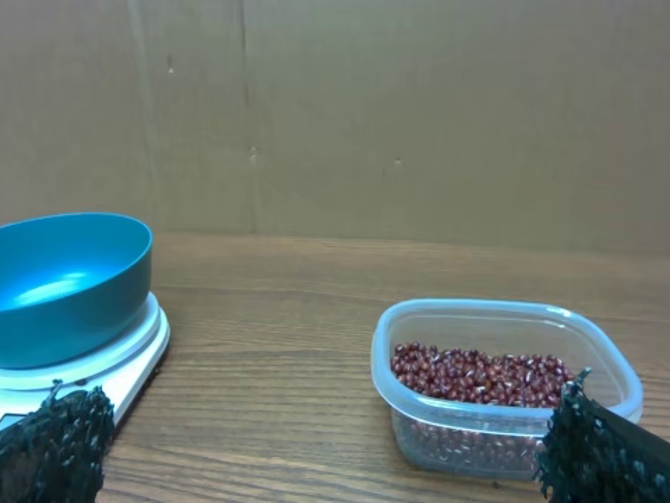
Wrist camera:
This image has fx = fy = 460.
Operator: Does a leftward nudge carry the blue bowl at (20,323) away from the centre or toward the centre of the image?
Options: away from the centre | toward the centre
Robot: away from the centre
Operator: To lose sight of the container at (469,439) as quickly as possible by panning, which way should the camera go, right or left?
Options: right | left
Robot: left
